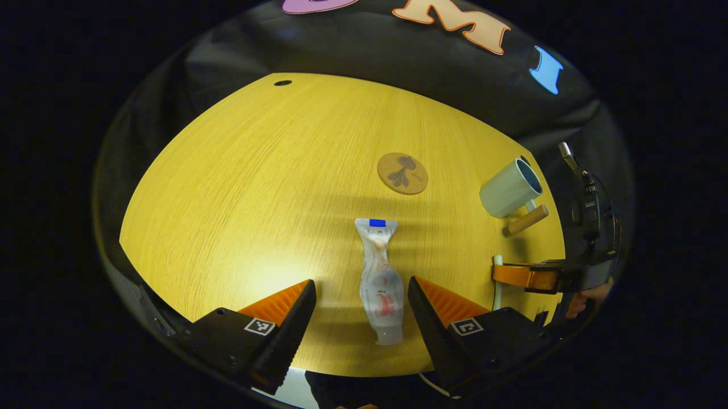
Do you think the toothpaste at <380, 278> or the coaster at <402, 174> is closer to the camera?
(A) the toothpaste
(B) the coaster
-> (A)
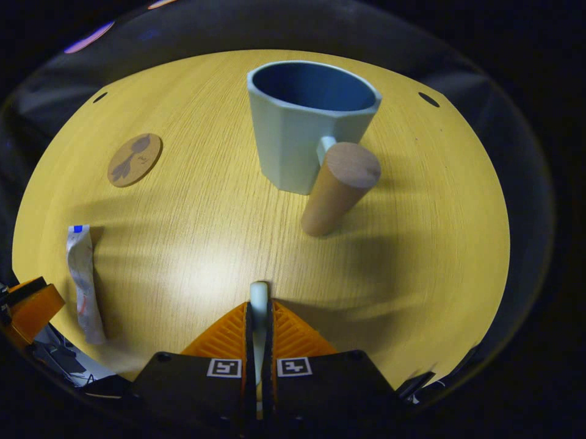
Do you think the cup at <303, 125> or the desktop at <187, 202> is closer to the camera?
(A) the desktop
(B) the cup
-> (B)
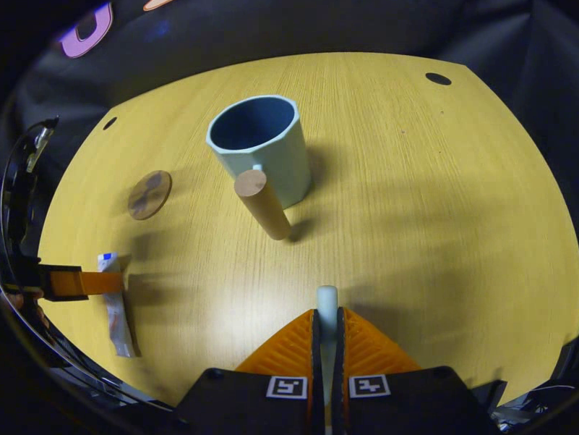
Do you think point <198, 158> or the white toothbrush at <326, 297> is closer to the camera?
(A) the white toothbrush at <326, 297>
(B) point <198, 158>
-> (A)
